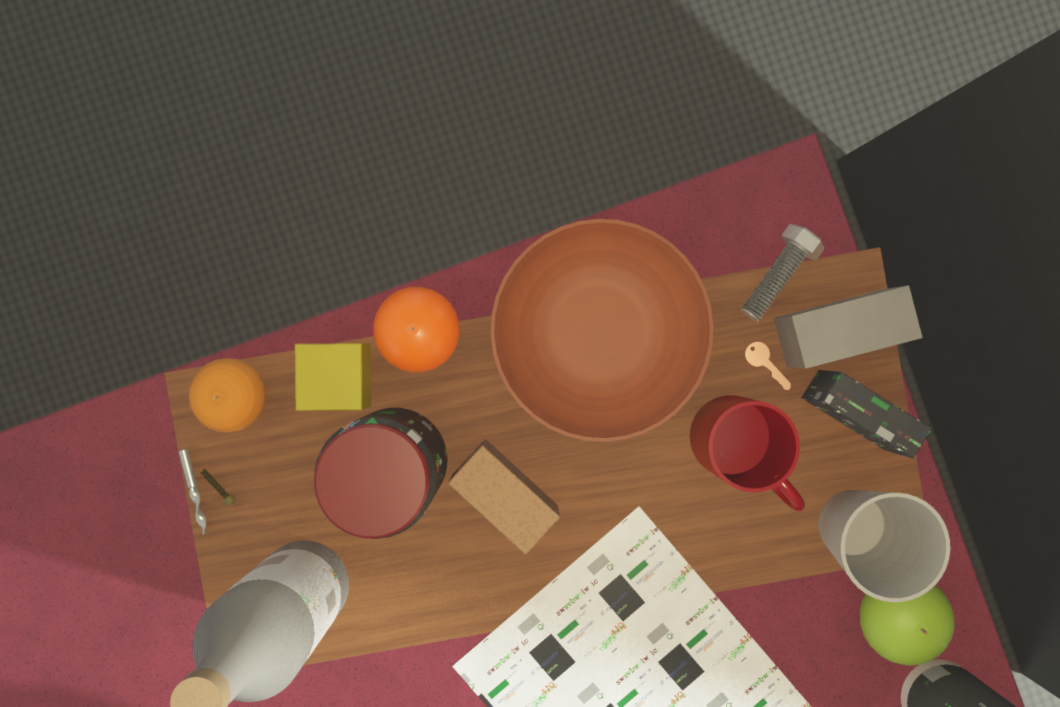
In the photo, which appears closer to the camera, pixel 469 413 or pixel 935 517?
pixel 935 517

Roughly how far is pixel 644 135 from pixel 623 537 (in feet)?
2.628

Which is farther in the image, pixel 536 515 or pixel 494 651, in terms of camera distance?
pixel 494 651

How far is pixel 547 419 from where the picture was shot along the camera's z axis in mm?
877

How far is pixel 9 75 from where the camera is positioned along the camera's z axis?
5.074 feet

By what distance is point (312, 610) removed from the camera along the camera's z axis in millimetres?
768

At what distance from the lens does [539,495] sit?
86.4 centimetres

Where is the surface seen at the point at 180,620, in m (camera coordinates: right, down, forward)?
(-0.299, 0.228, 0.912)

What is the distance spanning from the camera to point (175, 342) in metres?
1.551

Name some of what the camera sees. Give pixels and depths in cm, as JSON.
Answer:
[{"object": "cube", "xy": [333, 377], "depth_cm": 85.7}, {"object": "block", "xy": [848, 327], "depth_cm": 85.1}]

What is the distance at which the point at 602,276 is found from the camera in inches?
35.70

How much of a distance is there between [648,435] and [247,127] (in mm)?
908

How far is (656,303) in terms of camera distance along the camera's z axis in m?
0.905

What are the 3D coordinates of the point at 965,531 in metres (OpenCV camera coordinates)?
(0.635, 0.259, 1.561)

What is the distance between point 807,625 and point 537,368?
1.048 feet

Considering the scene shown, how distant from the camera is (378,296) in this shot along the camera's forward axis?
911 mm

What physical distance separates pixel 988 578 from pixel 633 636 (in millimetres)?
871

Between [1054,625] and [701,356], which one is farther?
[1054,625]
